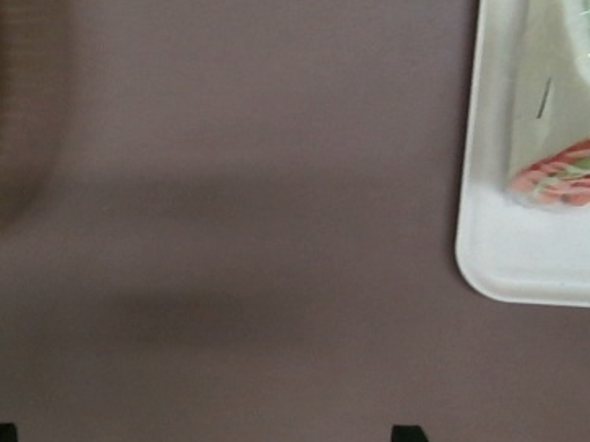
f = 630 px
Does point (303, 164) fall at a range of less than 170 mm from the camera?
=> Nope
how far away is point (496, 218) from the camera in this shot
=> From the viewpoint of this photo, point (496, 218) is 372 mm away.
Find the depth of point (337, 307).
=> Point (337, 307) has a depth from the camera of 399 mm.
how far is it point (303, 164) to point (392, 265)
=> Measured in 3D, the distance from point (303, 164) to point (392, 265) is 82 mm.
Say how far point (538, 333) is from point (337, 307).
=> Between point (538, 333) and point (337, 307), the distance is 122 mm.
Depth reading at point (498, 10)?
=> Point (498, 10) lies at roughly 346 mm from the camera.
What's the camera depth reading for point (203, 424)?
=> Point (203, 424) sits 430 mm from the camera.
